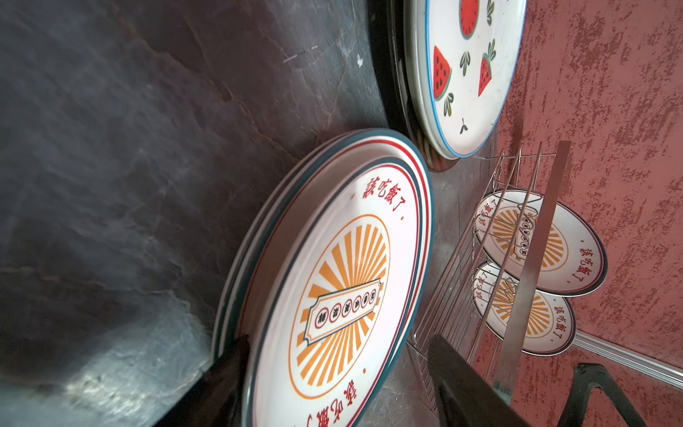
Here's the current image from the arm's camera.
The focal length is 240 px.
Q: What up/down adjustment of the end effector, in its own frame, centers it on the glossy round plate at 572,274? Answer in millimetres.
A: Down 136 millimetres.
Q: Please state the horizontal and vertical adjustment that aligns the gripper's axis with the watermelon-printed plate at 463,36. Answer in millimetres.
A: Right 104 millimetres, up 120 millimetres.
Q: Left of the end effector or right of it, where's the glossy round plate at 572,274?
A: Right.
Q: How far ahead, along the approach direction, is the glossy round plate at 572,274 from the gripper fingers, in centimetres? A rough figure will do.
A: 20 centimetres.
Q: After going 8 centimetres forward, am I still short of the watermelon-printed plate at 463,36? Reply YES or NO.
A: YES.
